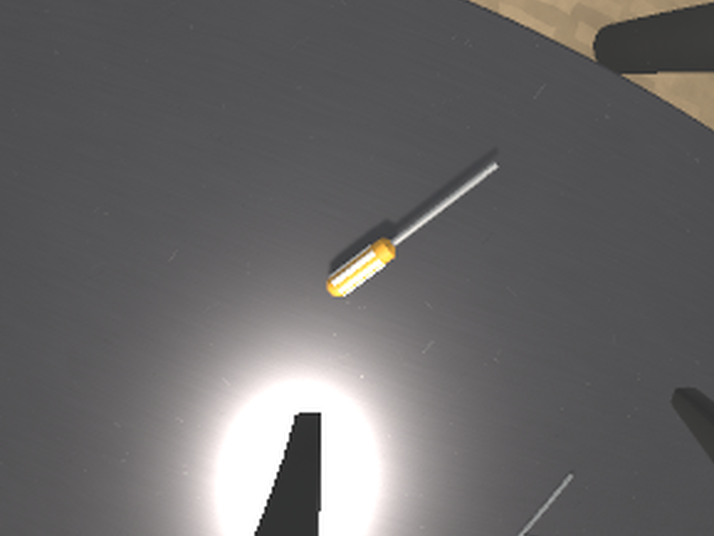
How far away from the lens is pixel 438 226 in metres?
0.298

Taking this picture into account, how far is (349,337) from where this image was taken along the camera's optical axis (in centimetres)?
31.8

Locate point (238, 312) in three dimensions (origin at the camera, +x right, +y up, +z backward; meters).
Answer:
(-0.068, -0.026, -0.313)

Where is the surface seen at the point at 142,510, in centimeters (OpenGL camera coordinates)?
(-15.9, -18.1, -36.3)

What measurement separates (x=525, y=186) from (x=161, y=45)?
0.212 metres

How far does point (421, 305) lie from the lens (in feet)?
1.023

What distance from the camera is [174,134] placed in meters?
0.282

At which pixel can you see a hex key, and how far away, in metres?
(542, 512), 0.359 metres

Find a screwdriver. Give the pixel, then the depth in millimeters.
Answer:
(386, 248), 288 millimeters

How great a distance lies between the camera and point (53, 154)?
28.4 centimetres

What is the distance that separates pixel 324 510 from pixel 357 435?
6.9cm

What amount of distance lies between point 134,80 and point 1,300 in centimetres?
17.3

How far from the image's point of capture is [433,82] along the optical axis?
274 mm

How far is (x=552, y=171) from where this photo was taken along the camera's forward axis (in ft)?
0.945

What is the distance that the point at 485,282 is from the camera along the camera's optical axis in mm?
308
